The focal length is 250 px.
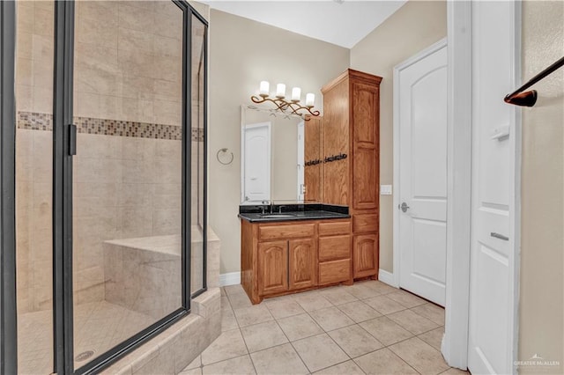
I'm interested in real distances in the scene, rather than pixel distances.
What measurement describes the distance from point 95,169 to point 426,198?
283 centimetres

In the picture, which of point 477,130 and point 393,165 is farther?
point 393,165

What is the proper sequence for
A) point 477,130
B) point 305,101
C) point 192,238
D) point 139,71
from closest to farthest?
point 477,130 < point 192,238 < point 139,71 < point 305,101

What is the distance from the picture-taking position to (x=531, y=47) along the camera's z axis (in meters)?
0.81

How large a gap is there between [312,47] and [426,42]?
135cm

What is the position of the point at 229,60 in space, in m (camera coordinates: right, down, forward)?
(-0.59, -1.44, 2.79)

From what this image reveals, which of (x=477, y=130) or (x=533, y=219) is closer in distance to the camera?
(x=533, y=219)

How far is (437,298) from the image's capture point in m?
2.24

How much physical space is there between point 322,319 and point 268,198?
1.39 meters

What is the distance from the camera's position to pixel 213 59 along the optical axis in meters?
2.73

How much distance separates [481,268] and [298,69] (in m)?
2.78

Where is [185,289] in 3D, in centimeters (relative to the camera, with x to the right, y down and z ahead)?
(-65, 69, 167)

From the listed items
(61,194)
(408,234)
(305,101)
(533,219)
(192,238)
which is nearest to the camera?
(533,219)

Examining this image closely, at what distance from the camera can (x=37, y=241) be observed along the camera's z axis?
1.31 meters

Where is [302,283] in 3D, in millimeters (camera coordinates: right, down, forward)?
(208, 960, 2484)

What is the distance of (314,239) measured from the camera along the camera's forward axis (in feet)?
8.36

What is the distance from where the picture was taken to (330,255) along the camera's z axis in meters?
2.61

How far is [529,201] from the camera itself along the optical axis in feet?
2.64

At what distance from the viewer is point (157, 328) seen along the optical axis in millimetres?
1439

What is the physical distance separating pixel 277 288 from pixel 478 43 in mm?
2310

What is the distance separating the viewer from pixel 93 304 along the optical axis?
1.59 m

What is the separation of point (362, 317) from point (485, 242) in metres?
1.19

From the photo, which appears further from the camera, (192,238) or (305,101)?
(305,101)
